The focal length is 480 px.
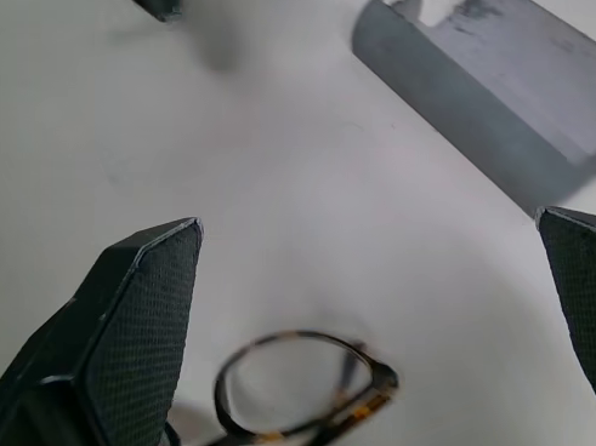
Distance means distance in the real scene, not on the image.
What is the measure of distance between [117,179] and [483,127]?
186 millimetres

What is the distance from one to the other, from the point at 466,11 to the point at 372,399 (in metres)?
0.286

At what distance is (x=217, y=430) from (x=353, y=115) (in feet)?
0.575

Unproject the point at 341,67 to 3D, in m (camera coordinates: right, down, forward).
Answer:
(0.027, -0.096, 0.290)

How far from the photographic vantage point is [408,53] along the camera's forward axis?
0.271 metres

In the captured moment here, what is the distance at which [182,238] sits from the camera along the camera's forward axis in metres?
0.094

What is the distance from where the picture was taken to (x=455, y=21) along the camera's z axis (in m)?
0.331

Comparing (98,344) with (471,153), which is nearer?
(98,344)

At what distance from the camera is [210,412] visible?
165mm

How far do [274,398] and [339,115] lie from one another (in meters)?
0.156

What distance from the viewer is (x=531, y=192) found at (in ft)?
0.787

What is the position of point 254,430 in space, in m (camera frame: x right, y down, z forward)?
(-0.014, 0.070, 0.163)

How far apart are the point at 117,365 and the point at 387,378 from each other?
12.9 cm

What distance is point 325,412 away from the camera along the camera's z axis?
0.552 ft

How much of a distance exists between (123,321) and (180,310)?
0.024 m

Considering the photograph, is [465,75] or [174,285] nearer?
[174,285]

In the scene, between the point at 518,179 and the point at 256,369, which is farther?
the point at 518,179

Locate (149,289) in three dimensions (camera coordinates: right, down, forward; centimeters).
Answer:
(-2.3, 1.0, 7.7)

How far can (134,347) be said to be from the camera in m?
0.071

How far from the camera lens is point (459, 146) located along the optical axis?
25.9 centimetres

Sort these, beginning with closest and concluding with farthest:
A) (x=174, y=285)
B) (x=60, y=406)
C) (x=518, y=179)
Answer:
1. (x=60, y=406)
2. (x=174, y=285)
3. (x=518, y=179)

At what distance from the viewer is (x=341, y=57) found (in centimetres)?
29.6

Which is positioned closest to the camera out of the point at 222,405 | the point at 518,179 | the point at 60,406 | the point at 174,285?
the point at 60,406
